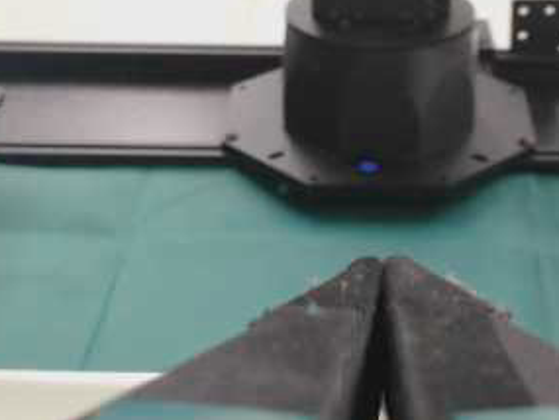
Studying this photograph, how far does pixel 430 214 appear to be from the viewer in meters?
0.768

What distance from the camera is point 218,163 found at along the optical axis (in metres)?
0.827

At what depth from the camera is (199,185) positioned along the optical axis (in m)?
0.805

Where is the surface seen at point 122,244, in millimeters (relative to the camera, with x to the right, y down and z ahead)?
(-93, 20, 747)

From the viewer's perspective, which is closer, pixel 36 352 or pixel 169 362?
pixel 36 352

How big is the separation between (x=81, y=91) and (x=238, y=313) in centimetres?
32.8

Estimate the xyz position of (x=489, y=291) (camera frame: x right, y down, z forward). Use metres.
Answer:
(0.118, 0.046, 0.694)

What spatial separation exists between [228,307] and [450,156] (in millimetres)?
193

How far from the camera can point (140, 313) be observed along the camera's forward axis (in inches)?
26.93

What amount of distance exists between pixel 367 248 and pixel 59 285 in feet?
0.584

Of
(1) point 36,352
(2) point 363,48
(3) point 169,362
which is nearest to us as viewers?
(1) point 36,352

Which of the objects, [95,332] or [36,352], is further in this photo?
[95,332]

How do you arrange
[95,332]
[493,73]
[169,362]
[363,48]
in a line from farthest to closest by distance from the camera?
[493,73] → [363,48] → [169,362] → [95,332]

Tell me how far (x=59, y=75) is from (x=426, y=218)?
35.4 cm

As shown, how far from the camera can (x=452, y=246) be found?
736mm

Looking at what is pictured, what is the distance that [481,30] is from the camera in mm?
971

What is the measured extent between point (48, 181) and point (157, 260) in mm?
120

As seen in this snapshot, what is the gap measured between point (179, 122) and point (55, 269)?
20.5cm

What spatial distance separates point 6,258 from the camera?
73.6cm

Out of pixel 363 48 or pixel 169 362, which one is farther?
pixel 363 48

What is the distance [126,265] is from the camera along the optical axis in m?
0.726

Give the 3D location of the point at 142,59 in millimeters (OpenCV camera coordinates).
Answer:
(-105, -115, 973)

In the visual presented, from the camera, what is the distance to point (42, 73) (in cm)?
97.9
